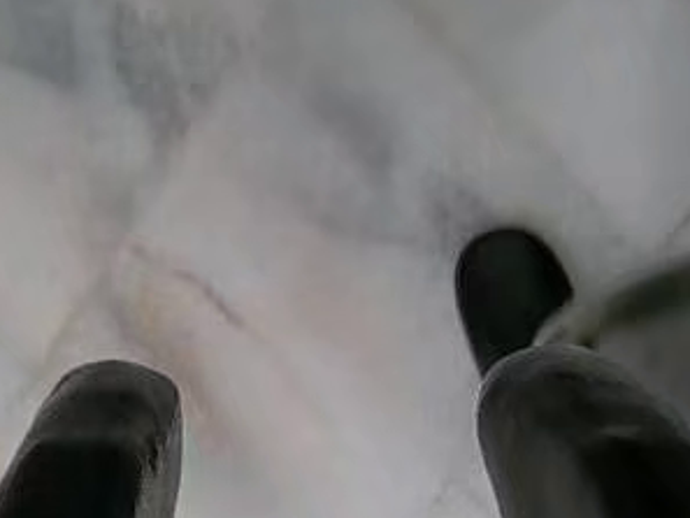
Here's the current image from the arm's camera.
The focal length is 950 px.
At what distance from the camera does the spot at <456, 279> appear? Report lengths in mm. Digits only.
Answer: 617
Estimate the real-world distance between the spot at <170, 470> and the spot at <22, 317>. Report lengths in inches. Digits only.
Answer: 23.4
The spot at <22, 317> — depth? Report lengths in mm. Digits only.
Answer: 650
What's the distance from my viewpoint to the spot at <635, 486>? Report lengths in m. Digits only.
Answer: 0.072
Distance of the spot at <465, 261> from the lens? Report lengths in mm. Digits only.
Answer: 612
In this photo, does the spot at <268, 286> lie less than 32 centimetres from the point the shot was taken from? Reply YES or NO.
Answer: NO
